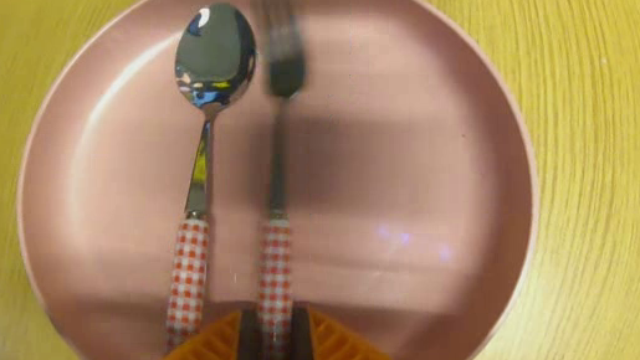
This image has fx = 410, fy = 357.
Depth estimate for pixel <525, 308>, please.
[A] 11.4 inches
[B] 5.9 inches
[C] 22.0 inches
B
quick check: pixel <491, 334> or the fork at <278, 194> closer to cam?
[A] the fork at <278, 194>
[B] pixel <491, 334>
B
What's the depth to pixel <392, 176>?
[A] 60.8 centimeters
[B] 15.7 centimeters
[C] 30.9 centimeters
B
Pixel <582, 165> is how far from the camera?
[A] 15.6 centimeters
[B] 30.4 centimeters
A
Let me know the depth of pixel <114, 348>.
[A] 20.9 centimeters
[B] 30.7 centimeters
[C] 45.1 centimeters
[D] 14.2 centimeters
D
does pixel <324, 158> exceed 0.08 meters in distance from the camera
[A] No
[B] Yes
B
